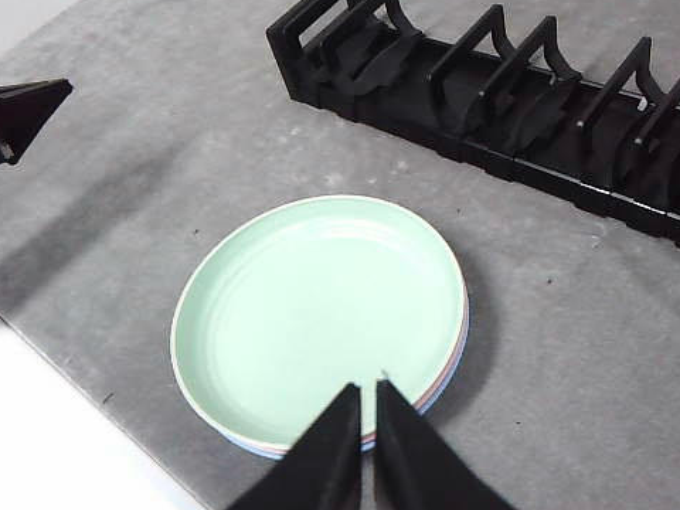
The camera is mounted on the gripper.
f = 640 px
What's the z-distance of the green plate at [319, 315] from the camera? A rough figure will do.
0.46 meters.
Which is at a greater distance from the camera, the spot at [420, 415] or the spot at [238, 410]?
The spot at [238, 410].
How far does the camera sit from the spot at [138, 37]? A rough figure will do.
0.79 meters.
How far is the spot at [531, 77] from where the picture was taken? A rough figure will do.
0.53 meters.
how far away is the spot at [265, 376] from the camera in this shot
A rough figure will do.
0.44 meters.
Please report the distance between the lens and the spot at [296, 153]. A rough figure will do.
0.59 meters.
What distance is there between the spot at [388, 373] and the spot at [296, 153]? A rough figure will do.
0.25 meters.
